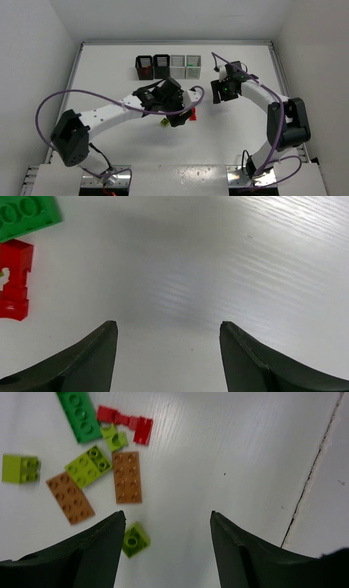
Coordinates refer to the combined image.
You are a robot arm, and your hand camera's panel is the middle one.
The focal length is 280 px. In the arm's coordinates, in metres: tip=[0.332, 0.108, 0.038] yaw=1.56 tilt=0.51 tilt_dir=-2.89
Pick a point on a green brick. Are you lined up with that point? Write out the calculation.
Green brick: at (10, 210)
Spot straight below the gripper: (179, 288)
Gap right in the image ≈ -0.114 m
Gap up in the image ≈ 0.055 m
Image right, in the arm's axes = (cos(yaw), sin(yaw)) = (cos(1.56), sin(1.56)) = (0.011, 1.000)
Image up, in the arm's axes = (-sin(yaw), cos(yaw)) = (-1.000, 0.011)
Move = gap right × image right + gap up × image up = -0.114 × (0.011, 1.000) + 0.055 × (-1.000, 0.011) = (-0.056, -0.113) m
Target = tip + move = (0.332, 0.108) + (-0.056, -0.113) = (0.276, -0.005) m
Distance to move = √((-0.056)² + (-0.113)²) = 0.126 m
Lined up (within 0.02 m)? 0.126 ≥ 0.02, so no
